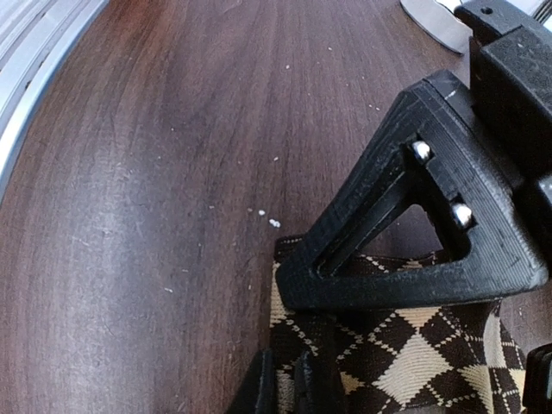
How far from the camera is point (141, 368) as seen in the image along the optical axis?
8.6cm

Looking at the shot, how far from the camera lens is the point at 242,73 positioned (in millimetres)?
153

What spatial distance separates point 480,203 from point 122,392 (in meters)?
0.125

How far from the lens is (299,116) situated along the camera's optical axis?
153 mm

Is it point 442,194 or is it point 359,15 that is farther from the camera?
point 359,15

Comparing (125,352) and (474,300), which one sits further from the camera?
(125,352)

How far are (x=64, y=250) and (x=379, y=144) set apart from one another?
4.66 inches

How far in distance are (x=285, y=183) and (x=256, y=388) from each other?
0.293ft

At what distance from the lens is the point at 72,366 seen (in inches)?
3.00

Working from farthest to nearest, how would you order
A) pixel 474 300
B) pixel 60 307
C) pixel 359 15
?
pixel 359 15
pixel 60 307
pixel 474 300

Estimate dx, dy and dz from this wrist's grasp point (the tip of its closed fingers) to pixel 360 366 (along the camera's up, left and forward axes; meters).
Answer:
(-0.009, -0.030, 0.008)

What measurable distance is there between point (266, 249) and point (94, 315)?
73mm

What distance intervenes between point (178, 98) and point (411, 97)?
109 millimetres

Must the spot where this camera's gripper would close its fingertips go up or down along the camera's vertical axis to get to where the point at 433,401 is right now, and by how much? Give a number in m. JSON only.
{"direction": "down", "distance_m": 0.037}

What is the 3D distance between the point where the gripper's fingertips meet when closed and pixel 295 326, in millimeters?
14

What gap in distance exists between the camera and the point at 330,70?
18.0 cm

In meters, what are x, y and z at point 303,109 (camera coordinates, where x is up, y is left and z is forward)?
(0.053, -0.013, 0.156)

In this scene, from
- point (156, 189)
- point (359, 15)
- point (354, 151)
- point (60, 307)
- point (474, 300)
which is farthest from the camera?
point (359, 15)

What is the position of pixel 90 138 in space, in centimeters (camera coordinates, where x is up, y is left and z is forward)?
(3.0, 8.6, 11.1)

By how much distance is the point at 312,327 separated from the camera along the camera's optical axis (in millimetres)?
92

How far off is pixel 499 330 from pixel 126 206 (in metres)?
0.204

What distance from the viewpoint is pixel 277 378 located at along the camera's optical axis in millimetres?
73

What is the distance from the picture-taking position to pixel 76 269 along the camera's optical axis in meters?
0.091

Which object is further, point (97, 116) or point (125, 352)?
point (97, 116)

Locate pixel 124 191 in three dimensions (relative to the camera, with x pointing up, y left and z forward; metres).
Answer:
(0.006, 0.064, 0.108)

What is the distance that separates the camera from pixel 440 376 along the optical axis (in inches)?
4.14

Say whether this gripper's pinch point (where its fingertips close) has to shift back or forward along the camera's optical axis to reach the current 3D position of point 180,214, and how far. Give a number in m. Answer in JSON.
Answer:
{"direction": "forward", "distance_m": 0.021}
